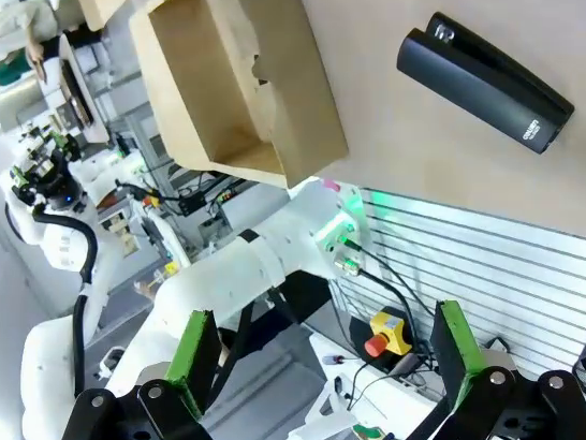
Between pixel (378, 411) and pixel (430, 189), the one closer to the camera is pixel (430, 189).
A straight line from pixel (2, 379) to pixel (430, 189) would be 362 centimetres long.
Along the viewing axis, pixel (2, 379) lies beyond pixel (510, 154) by 219 centimetres.
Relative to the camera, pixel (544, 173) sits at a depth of 25 centimetres.
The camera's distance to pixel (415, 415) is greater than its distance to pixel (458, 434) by 63 centimetres.
